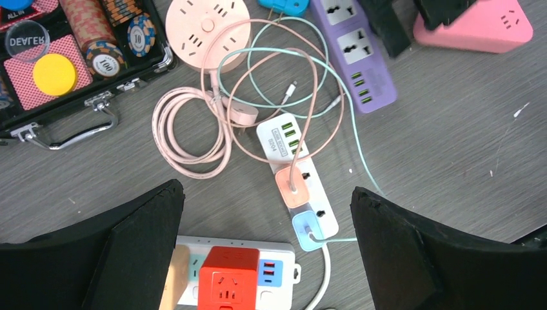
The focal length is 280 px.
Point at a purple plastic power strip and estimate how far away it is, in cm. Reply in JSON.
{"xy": [359, 64], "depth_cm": 32.6}
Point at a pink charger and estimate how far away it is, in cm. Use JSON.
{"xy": [491, 29], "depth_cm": 31.8}
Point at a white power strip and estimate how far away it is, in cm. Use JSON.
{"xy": [274, 293], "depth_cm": 34.2}
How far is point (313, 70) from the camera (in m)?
0.349
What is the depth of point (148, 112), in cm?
35.9
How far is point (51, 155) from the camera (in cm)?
36.1
